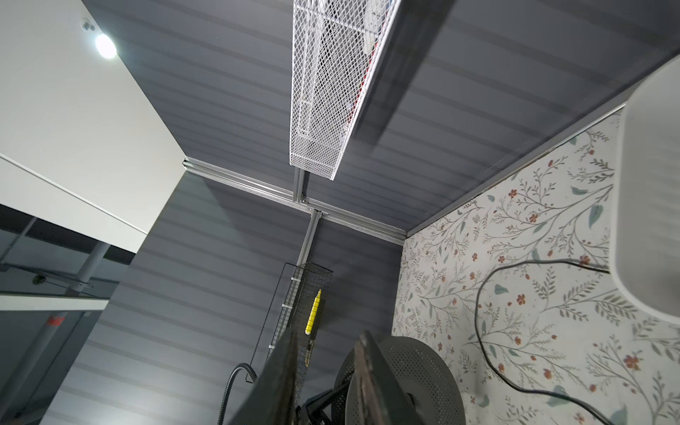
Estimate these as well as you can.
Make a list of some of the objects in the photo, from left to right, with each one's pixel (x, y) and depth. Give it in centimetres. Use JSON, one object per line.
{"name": "black wire basket", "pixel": [298, 287], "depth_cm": 85.4}
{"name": "black round mesh speaker", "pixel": [434, 392], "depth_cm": 35.3}

